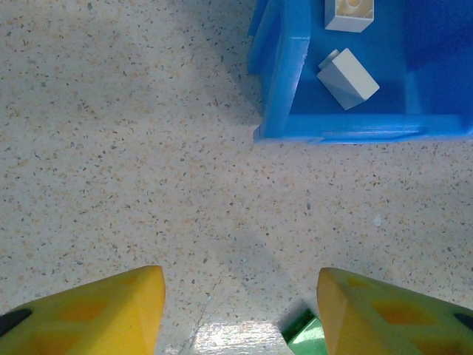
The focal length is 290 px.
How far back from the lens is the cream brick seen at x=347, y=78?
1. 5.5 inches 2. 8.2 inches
2. 8.2 inches
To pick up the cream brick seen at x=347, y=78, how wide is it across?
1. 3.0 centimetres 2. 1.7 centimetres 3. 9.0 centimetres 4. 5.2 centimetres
1. 3.0 centimetres
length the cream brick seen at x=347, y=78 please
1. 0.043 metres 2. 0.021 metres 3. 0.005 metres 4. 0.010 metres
1. 0.043 metres
